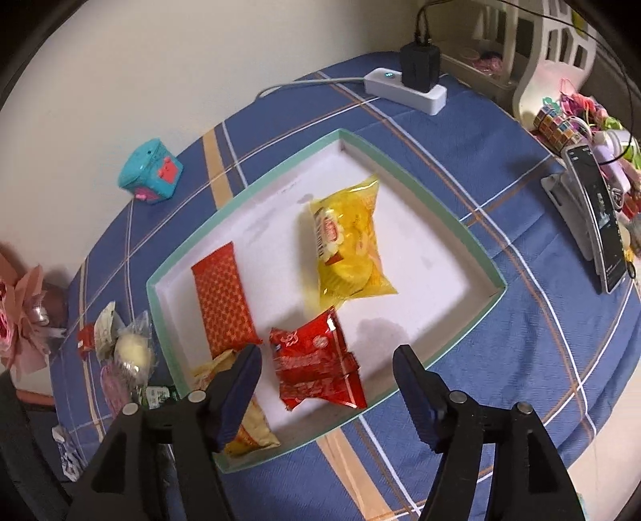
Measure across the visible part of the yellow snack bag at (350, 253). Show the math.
Real span ≈ 8.4 cm
Endpoints: (340, 190), (358, 298)
Span in pixels = √((358 - 340)² + (298 - 190)²) = 109 px
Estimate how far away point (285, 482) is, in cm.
17.3
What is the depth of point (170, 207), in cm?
31.3
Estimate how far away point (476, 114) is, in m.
0.237
